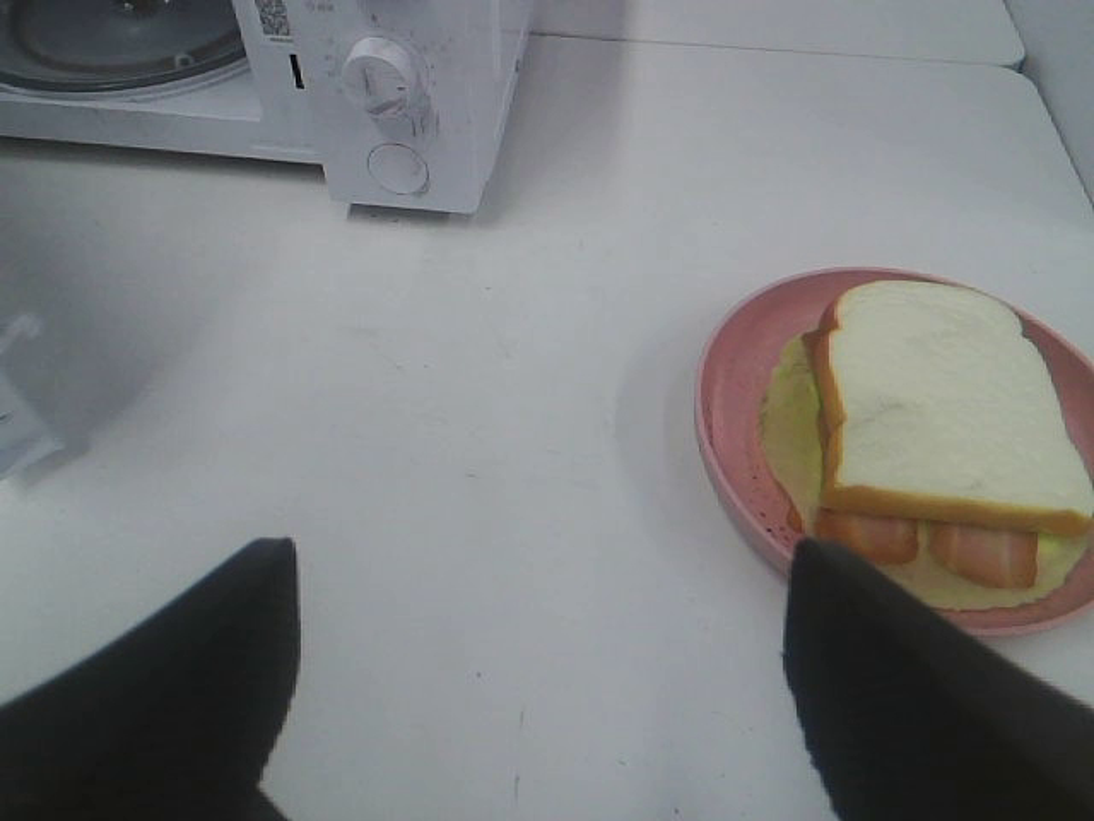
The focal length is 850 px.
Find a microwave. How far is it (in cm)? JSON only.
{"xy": [385, 93], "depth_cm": 44.5}
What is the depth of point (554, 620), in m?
0.375
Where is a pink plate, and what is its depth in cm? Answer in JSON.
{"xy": [742, 349], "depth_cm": 45.3}
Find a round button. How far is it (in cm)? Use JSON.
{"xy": [397, 166], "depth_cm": 50.1}
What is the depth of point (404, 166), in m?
0.500
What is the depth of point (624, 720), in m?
0.348
